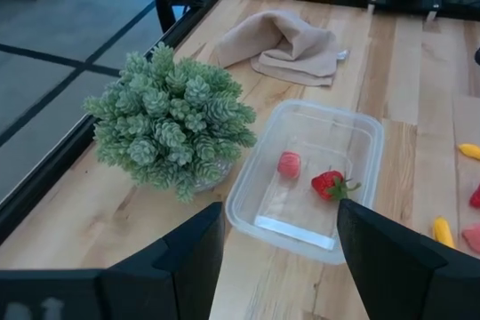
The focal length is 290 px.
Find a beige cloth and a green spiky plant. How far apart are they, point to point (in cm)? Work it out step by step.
Beige cloth: pixel (292, 48), depth ≈ 44.5 cm
Green spiky plant: pixel (172, 115), depth ≈ 23.9 cm
Gap in the image plane ≈ 18.8 cm
Depth gap = 44.5 − 23.9 = 20.6 cm
Straight-line distance = √(gap in the image plane² + depth gap²) = √(18.8² + 20.6²) = 27.9 cm
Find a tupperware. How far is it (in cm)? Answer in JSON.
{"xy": [278, 212], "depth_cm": 31.1}
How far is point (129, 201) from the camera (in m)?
0.33
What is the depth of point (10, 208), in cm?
31.2
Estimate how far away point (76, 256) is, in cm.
29.4
